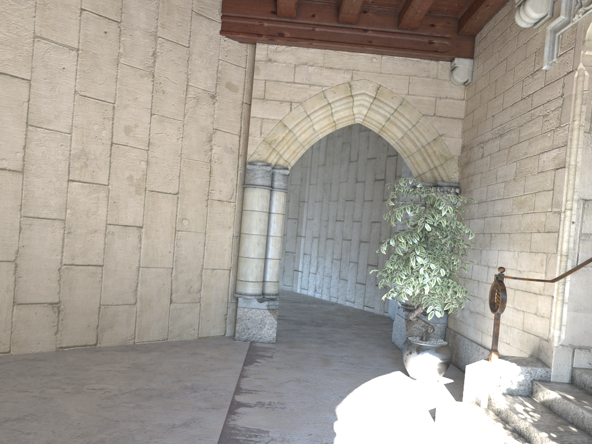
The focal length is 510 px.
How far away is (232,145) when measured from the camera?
201 inches

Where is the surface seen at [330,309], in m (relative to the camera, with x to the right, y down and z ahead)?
(0.53, 0.99, 7.92)

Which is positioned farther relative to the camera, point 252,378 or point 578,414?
point 252,378

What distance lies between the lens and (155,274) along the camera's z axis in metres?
4.62

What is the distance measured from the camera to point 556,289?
3.18 m

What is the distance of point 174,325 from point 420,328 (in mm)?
2381

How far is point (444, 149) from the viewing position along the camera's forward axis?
512 cm

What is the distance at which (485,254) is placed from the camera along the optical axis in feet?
14.1

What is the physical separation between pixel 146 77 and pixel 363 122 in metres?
2.17

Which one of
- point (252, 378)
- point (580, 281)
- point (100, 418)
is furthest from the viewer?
point (252, 378)

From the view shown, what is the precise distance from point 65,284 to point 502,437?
331cm

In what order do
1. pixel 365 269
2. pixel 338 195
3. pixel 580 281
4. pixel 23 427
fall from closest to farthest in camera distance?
pixel 23 427, pixel 580 281, pixel 365 269, pixel 338 195

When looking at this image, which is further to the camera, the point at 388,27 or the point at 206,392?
the point at 388,27

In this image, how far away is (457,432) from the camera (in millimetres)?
2753

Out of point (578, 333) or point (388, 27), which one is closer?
point (578, 333)

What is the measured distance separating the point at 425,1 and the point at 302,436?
144 inches

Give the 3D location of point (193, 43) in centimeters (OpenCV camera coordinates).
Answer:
(-94, -187, 472)

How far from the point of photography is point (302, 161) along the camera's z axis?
10119 mm

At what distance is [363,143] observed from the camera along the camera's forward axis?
27.9ft

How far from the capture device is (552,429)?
2554 mm

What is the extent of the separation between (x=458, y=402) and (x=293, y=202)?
7348 mm

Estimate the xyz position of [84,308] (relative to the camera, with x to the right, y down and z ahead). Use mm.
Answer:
(-1732, 513, 4198)

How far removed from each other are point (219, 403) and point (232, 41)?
3498 mm
